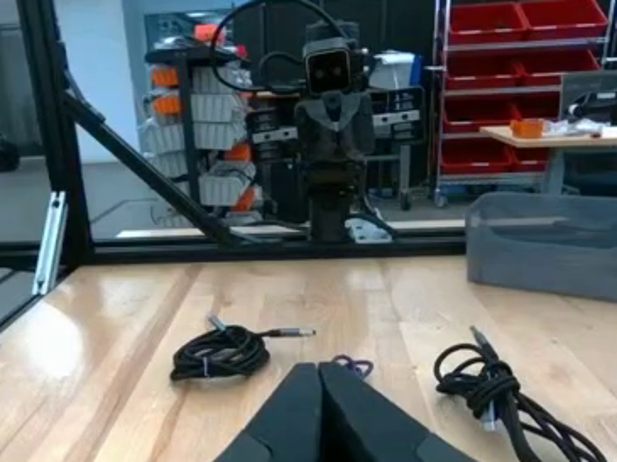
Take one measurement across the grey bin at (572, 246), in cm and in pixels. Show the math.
Real size ≈ 10.8 cm
Opposite edges: (563, 293), (569, 196)
Size in the image = √((569 − 563)² + (293 − 196)²) = 97 px
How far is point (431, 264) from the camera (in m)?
0.68
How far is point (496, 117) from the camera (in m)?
3.75
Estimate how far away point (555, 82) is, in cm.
357.4
